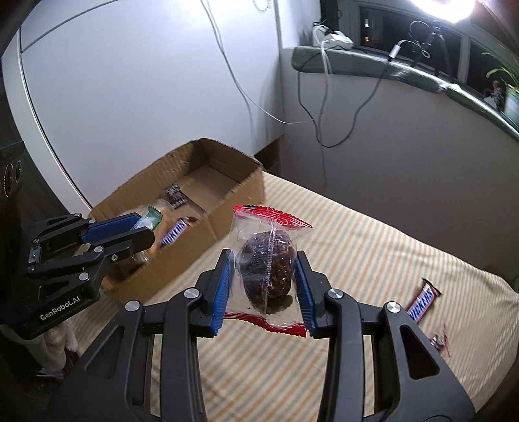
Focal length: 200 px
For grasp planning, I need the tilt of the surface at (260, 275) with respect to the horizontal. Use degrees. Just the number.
23

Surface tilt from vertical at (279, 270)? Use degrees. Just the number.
54

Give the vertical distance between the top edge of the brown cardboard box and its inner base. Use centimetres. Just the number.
6

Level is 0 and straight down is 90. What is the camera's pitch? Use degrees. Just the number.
49

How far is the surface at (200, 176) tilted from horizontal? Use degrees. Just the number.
4

